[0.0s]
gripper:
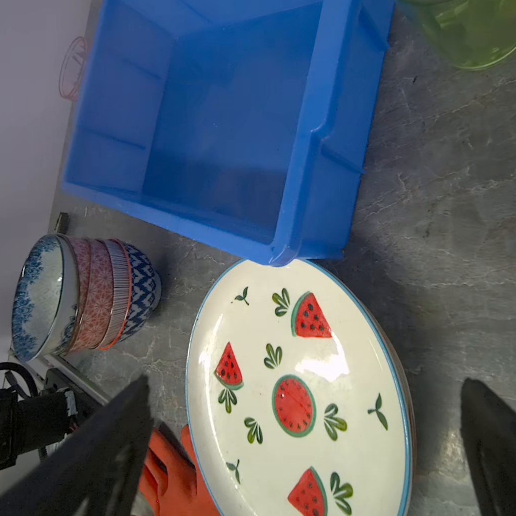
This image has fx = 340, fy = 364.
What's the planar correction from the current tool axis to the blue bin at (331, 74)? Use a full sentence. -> Getting the TCP in line with the blue bin at (331, 74) takes 1.7 centimetres right and 6.5 centimetres up.
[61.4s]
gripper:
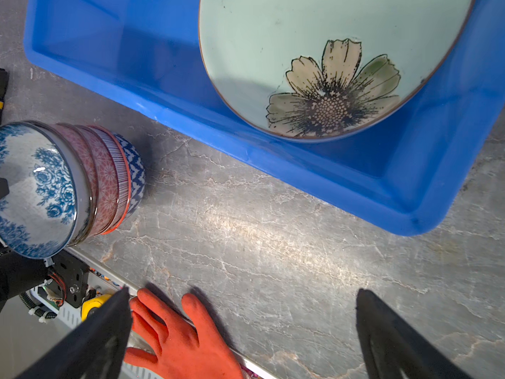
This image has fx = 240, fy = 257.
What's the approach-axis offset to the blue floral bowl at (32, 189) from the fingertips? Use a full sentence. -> In the pointing direction, the distance still to close between the jaws and the blue floral bowl at (32, 189) is 15.9 centimetres.
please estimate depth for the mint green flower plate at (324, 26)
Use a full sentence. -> The mint green flower plate at (324, 26) is at a depth of 19.3 centimetres.
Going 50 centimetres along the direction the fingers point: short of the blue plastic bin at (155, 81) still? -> nope
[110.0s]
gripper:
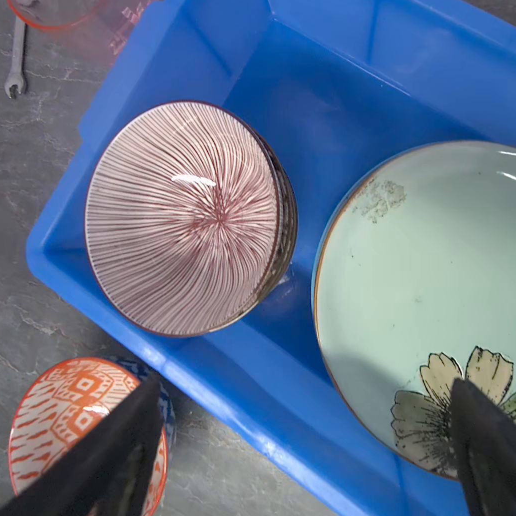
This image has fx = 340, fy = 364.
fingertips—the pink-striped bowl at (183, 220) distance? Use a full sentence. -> Measured at the fingertips, my distance to the pink-striped bowl at (183, 220) is 15.5 centimetres.
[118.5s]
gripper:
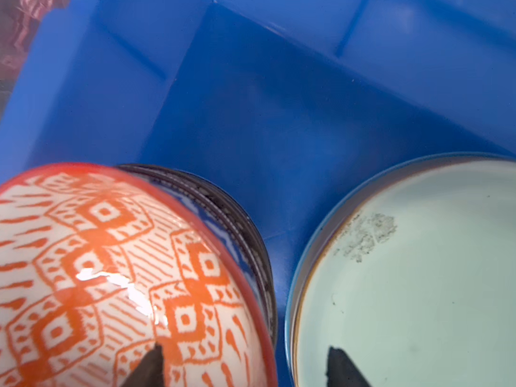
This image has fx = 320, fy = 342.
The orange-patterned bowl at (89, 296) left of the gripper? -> yep
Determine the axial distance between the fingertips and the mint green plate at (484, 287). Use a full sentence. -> Along the gripper's pointing direction, the mint green plate at (484, 287) lies ahead of the fingertips by 7.3 centimetres.
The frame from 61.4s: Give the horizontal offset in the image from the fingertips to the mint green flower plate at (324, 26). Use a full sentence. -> Measured sideways from the fingers, the position of the mint green flower plate at (324, 26) is 6.7 centimetres right.
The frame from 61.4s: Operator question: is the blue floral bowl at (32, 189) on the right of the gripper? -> nope
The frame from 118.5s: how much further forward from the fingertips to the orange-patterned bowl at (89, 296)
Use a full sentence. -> Depth-wise, along the approach, the orange-patterned bowl at (89, 296) lies in front of the fingers by 4.3 centimetres.
